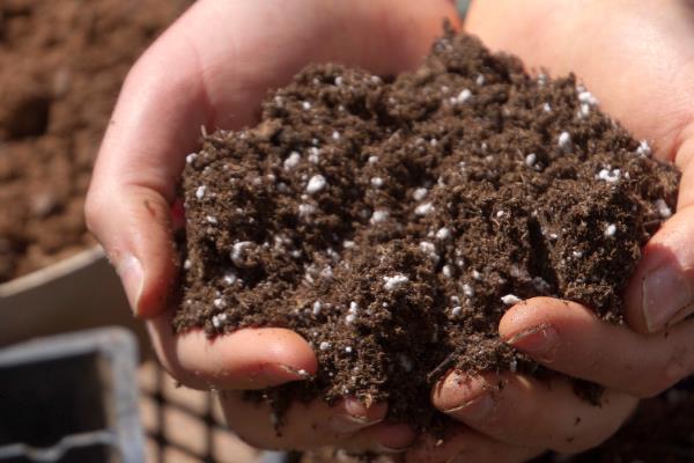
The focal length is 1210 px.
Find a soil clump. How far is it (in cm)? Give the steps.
Position in the image: (413, 219)
Opposite edges: (184, 264), (677, 174)
Apparent span = sqrt((677 - 184)^2 + (264 - 174)^2) = 501 px
Physical span ≈ 13.5 cm
Distance = focal length * physical span / apparent span = 1210 * 13.5 / 501 = 32.6 cm
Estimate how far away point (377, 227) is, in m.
0.331
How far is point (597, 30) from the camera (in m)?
0.371
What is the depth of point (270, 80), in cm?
36.8
